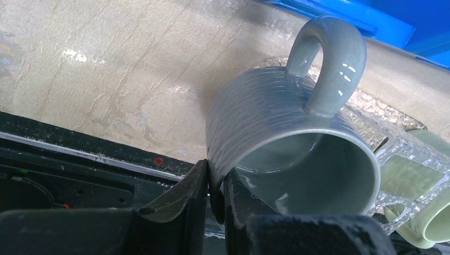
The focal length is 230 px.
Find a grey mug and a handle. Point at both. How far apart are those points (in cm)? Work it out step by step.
Grey mug: at (291, 120), depth ≈ 10.6 cm
Handle: at (327, 31), depth ≈ 10.1 cm
Difference across the image ≈ 4.2 cm
Depth difference = 10.6 − 10.1 = 0.5 cm
Total distance = √(difference across the image² + depth difference²) = √(4.2² + 0.5²) = 4.2 cm
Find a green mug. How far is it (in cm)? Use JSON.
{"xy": [409, 179], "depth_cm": 22.8}
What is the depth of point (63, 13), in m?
0.161
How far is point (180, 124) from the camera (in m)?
0.222
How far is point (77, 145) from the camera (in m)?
0.219
